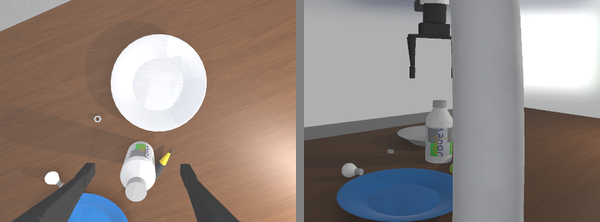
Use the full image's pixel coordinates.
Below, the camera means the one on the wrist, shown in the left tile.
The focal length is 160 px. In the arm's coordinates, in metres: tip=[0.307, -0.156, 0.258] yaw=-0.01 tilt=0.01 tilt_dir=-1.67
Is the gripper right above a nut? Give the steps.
Nut: at (96, 120)
Where the gripper would land: (143, 128)
Gap right in the image ≈ -0.098 m
Gap up in the image ≈ 0.017 m
Image right, in the arm's axes = (cos(yaw), sin(yaw)) = (cos(-0.01), sin(-0.01)) = (1.000, -0.010)
Image up, in the arm's axes = (-sin(yaw), cos(yaw)) = (0.010, 1.000)
Move = gap right × image right + gap up × image up = -0.098 × (1.000, -0.010) + 0.017 × (0.010, 1.000) = (-0.098, 0.018) m
Target = tip + move = (0.307, -0.156) + (-0.098, 0.018) = (0.209, -0.138) m
Length of the move = √((-0.098)² + 0.018²) = 0.100 m
Lined up (within 0.02 m)? 0.100 ≥ 0.02, so no
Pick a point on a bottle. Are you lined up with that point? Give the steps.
Bottle: at (138, 171)
Where the gripper would land: (143, 128)
Gap right in the image ≈ -0.003 m
Gap up in the image ≈ -0.040 m
Image right, in the arm's axes = (cos(yaw), sin(yaw)) = (cos(-0.01), sin(-0.01)) = (1.000, -0.010)
Image up, in the arm's axes = (-sin(yaw), cos(yaw)) = (0.010, 1.000)
Move = gap right × image right + gap up × image up = -0.003 × (1.000, -0.010) + (-0.040) × (0.010, 1.000) = (-0.003, -0.040) m
Target = tip + move = (0.307, -0.156) + (-0.003, -0.040) = (0.304, -0.196) m
Length of the move = √((-0.003)² + (-0.040)²) = 0.040 m
Lined up (within 0.02 m)? 0.040 ≥ 0.02, so no
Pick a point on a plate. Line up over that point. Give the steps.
Plate: at (158, 82)
Where the gripper would land: (143, 128)
Gap right in the image ≈ 0.032 m
Gap up in the image ≈ 0.096 m
Image right, in the arm's axes = (cos(yaw), sin(yaw)) = (cos(-0.01), sin(-0.01)) = (1.000, -0.010)
Image up, in the arm's axes = (-sin(yaw), cos(yaw)) = (0.010, 1.000)
Move = gap right × image right + gap up × image up = 0.032 × (1.000, -0.010) + 0.096 × (0.010, 1.000) = (0.033, 0.096) m
Target = tip + move = (0.307, -0.156) + (0.033, 0.096) = (0.340, -0.060) m
Length of the move = √(0.033² + 0.096²) = 0.102 m
Lined up to begin with (within 0.02 m)? 0.102 ≥ 0.02, so no
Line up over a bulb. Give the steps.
Bulb: at (53, 179)
Where the gripper would land: (143, 128)
Gap right in the image ≈ -0.187 m
Gap up in the image ≈ -0.106 m
Image right, in the arm's axes = (cos(yaw), sin(yaw)) = (cos(-0.01), sin(-0.01)) = (1.000, -0.010)
Image up, in the arm's axes = (-sin(yaw), cos(yaw)) = (0.010, 1.000)
Move = gap right × image right + gap up × image up = -0.187 × (1.000, -0.010) + (-0.106) × (0.010, 1.000) = (-0.188, -0.104) m
Target = tip + move = (0.307, -0.156) + (-0.188, -0.104) = (0.119, -0.260) m
Length of the move = √((-0.188)² + (-0.104)²) = 0.215 m
Lined up to begin with (within 0.02 m)? 0.215 ≥ 0.02, so no
